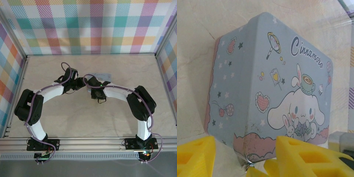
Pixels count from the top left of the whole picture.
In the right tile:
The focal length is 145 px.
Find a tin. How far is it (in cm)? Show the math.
Position in the image: (268, 85)
Opposite edges: (264, 159), (274, 16)
Apparent span = sqrt((274 - 264)^2 + (159 - 16)^2) = 143 px
Actual span: about 12.5 cm
Distance from the camera = focal length * actual span / apparent span = 145 * 12.5 / 143 = 12.7 cm
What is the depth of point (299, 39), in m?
0.16
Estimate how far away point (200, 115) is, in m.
0.16
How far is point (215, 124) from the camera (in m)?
0.15
